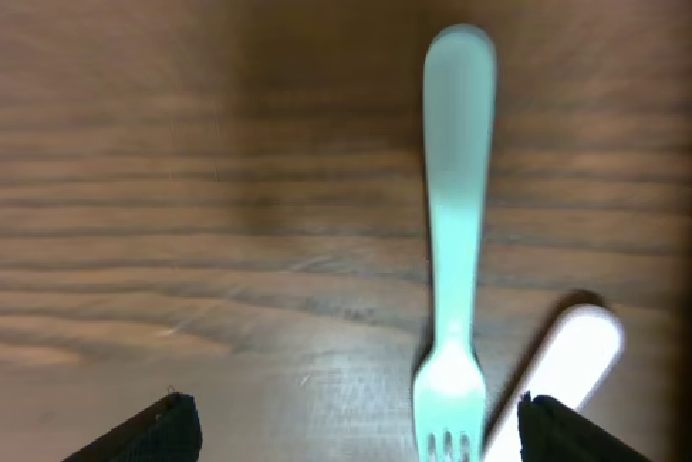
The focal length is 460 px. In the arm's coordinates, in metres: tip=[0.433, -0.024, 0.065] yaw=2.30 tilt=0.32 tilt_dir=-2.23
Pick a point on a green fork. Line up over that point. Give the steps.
Green fork: at (459, 66)
Spot straight below the gripper: (363, 320)
Offset right in the picture ≈ 0.030 m
Offset up in the picture ≈ 0.086 m
Picture right, in the arm's axes = (cos(yaw), sin(yaw)) = (cos(2.30), sin(2.30)) = (-0.666, 0.746)
Picture up, in the arm's axes = (-sin(yaw), cos(yaw)) = (-0.746, -0.666)
Move = offset right · picture right + offset up · picture up = 0.030 · (-0.666, 0.746) + 0.086 · (-0.746, -0.666) = (-0.084, -0.035) m
Target = tip + move = (0.433, -0.024) + (-0.084, -0.035) = (0.349, -0.059) m
Length of the move = √((-0.084)² + (-0.035)²) = 0.091 m
Lined up to begin with (within 0.02 m)? 0.091 ≥ 0.02, so no
